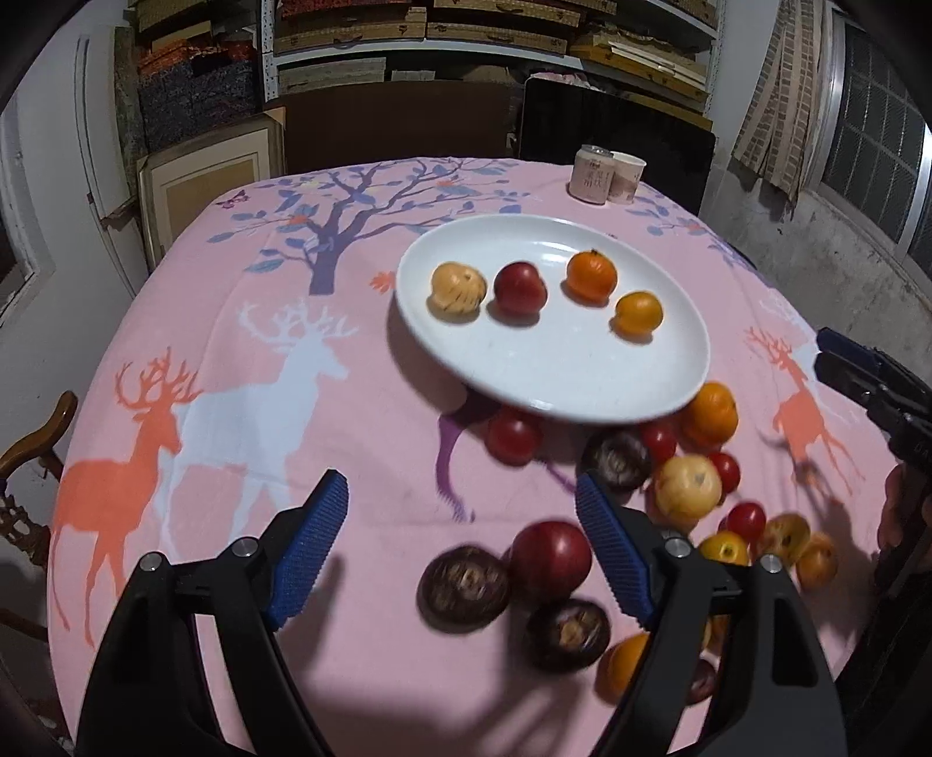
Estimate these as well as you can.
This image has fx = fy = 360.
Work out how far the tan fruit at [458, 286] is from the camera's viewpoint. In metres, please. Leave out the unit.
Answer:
0.243
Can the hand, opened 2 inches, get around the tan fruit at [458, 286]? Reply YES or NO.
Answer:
YES
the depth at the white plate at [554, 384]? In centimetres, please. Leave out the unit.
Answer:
23.1
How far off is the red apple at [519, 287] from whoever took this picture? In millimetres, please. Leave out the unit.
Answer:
241
